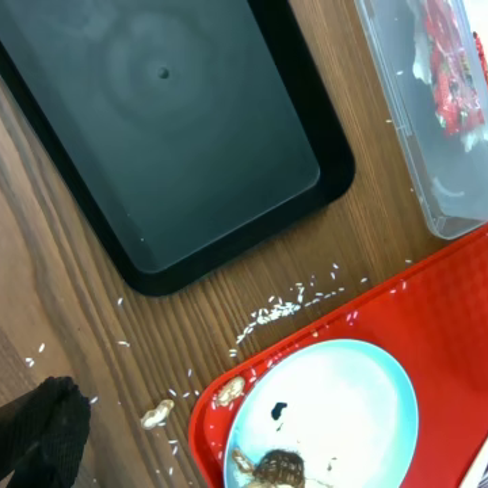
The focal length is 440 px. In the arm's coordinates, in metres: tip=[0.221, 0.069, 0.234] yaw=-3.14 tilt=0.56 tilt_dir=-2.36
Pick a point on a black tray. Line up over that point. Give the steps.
Black tray: pixel (232, 163)
Going straight down, the gripper lands at: (156, 266)
Gap right in the picture ≈ 0.057 m
Gap up in the picture ≈ 0.078 m
Picture right, in the arm's axes = (cos(yaw), sin(yaw)) = (cos(-3.14), sin(-3.14)) = (-1.000, -0.002)
Picture up, in the arm's axes = (-sin(yaw), cos(yaw)) = (0.002, -1.000)
Move = gap right × picture right + gap up × picture up = 0.057 × (-1.000, -0.002) + 0.078 × (0.002, -1.000) = (-0.057, -0.078) m
New position = tip + move = (0.221, 0.069) + (-0.057, -0.078) = (0.164, -0.009) m
Length of the move = √((-0.057)² + (-0.078)²) = 0.097 m
Lined up already (within 0.02 m)? 0.097 ≥ 0.02, so no
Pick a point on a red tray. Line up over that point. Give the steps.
Red tray: pixel (464, 317)
Going straight down, the gripper lands at: (156, 266)
Gap right in the picture ≈ 0.300 m
Gap up in the picture ≈ -0.064 m
Picture right, in the arm's axes = (cos(yaw), sin(yaw)) = (cos(-3.14), sin(-3.14)) = (-1.000, -0.002)
Picture up, in the arm's axes = (-sin(yaw), cos(yaw)) = (0.002, -1.000)
Move = gap right × picture right + gap up × picture up = 0.300 × (-1.000, -0.002) + (-0.064) × (0.002, -1.000) = (-0.300, 0.063) m
New position = tip + move = (0.221, 0.069) + (-0.300, 0.063) = (-0.079, 0.132) m
Length of the move = √((-0.300)² + 0.063²) = 0.307 m
Lined up already (within 0.02 m)? 0.307 ≥ 0.02, so no
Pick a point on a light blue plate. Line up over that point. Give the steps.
Light blue plate: pixel (346, 424)
Going straight down, the gripper lands at: (156, 266)
Gap right in the picture ≈ 0.160 m
Gap up in the picture ≈ -0.148 m
Picture right, in the arm's axes = (cos(yaw), sin(yaw)) = (cos(-3.14), sin(-3.14)) = (-1.000, -0.002)
Picture up, in the arm's axes = (-sin(yaw), cos(yaw)) = (0.002, -1.000)
Move = gap right × picture right + gap up × picture up = 0.160 × (-1.000, -0.002) + (-0.148) × (0.002, -1.000) = (-0.160, 0.148) m
New position = tip + move = (0.221, 0.069) + (-0.160, 0.148) = (0.061, 0.217) m
Length of the move = √((-0.160)² + 0.148²) = 0.218 m
Lined up already (within 0.02 m)? 0.218 ≥ 0.02, so no
